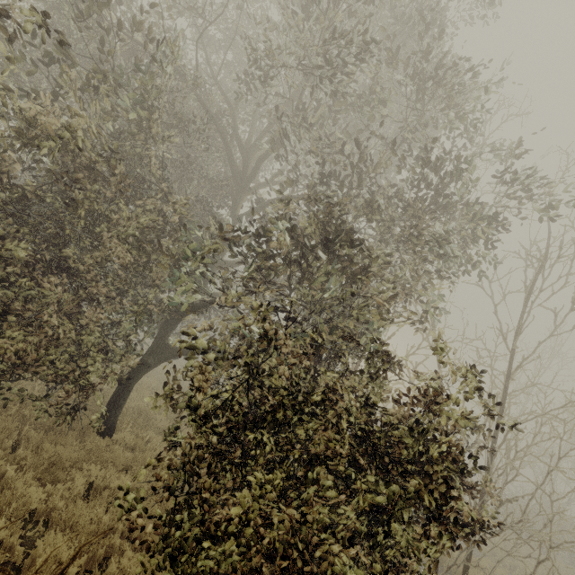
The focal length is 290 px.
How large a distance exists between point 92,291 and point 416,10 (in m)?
10.2

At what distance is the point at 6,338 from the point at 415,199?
25.7ft

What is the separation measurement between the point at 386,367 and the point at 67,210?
5608mm

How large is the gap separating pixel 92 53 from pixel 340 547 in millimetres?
10958

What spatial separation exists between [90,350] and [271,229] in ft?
16.1

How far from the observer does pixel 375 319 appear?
454 cm

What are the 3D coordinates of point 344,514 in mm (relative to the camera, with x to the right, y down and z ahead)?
(548, 2179, 2762)

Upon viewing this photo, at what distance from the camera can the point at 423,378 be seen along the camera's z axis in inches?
144

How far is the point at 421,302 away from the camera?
254 inches

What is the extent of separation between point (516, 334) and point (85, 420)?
10.9 metres

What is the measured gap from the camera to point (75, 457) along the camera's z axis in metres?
5.95

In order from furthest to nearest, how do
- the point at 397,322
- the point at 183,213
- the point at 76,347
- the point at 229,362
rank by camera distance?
the point at 76,347 → the point at 183,213 → the point at 397,322 → the point at 229,362

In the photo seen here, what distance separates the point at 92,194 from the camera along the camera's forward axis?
5.00 metres

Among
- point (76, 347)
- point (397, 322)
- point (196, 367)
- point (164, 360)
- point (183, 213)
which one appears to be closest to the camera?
point (196, 367)

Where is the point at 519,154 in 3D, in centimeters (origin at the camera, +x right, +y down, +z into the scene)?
(469, -269, 580)

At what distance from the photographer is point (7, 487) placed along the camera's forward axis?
438 centimetres

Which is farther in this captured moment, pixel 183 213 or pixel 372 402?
pixel 183 213

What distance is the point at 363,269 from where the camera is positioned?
15.8ft

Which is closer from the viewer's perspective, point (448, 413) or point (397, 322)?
point (448, 413)

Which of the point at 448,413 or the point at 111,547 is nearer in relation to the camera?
the point at 448,413

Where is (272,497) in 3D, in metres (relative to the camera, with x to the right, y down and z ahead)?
(-0.11, 1.59, 2.18)

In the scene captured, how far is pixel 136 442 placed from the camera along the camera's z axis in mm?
7523

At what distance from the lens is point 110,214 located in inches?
211
